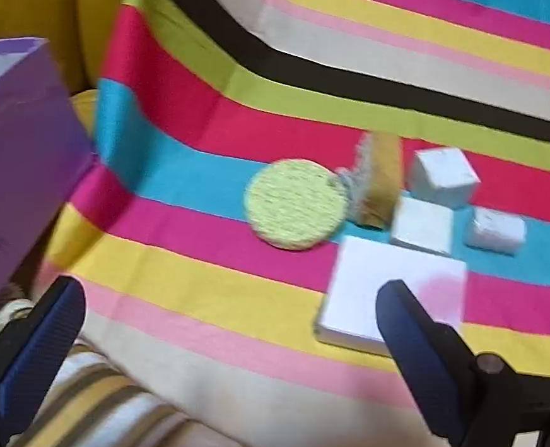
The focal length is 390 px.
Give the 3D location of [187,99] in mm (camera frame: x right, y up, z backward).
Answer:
(-82, 118, -350)

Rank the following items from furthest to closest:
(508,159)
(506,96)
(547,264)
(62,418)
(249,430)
(506,96)
(508,159)
(547,264)
(249,430)
(62,418)

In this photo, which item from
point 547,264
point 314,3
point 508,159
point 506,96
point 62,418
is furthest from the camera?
point 314,3

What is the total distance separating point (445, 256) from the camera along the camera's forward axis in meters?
0.250

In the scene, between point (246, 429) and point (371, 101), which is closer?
point (246, 429)

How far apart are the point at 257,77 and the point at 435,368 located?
0.367 m

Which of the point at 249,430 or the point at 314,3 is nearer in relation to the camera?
the point at 249,430

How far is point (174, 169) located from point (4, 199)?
158mm

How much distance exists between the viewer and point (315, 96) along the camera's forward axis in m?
0.385

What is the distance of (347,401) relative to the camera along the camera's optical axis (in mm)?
232

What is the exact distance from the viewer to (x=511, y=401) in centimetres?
6.4

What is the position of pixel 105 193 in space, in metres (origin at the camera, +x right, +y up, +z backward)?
(-0.135, 0.022, -0.290)

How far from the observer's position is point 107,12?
0.327 m

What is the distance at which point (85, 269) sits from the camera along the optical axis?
0.939 feet

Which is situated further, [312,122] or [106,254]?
[312,122]

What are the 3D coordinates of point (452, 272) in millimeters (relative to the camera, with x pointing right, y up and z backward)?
(117, -35, -237)

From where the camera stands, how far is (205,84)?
14.24 inches

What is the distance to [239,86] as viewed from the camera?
38.4 cm

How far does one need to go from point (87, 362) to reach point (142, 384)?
0.051 m

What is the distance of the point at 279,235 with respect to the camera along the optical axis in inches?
11.23

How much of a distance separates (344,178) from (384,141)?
0.141 feet

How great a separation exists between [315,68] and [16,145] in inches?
12.30

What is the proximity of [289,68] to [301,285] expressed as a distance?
244 mm
